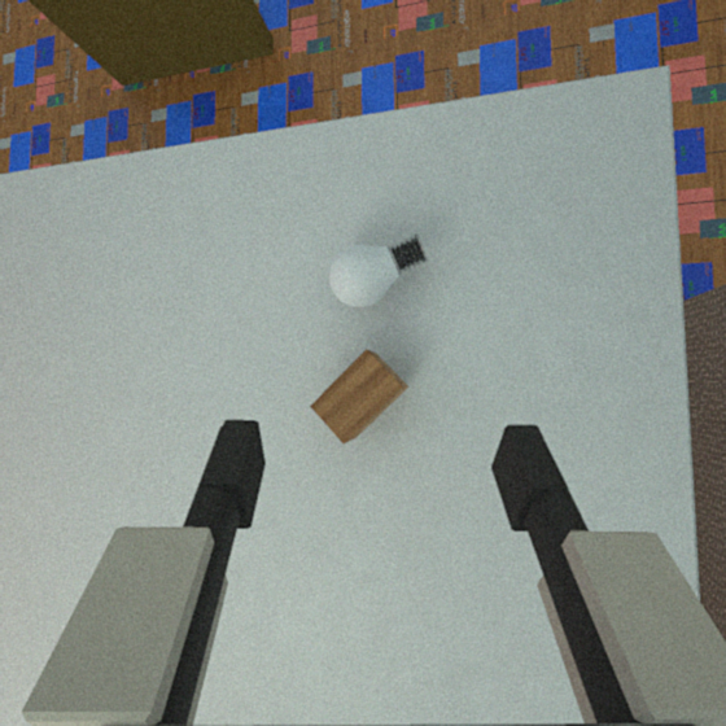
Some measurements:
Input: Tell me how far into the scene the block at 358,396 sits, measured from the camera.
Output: About 20.6 centimeters.
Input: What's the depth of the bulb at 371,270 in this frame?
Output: About 20.5 centimeters.
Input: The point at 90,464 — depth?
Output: About 27.4 centimeters.
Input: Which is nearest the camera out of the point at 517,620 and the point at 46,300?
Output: The point at 517,620.
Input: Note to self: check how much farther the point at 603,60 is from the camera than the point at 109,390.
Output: About 74.9 centimeters.
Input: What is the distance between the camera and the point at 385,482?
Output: About 22.8 centimeters.
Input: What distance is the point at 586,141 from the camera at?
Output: About 21.4 centimeters.
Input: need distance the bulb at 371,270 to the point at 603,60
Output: About 125.3 centimeters.
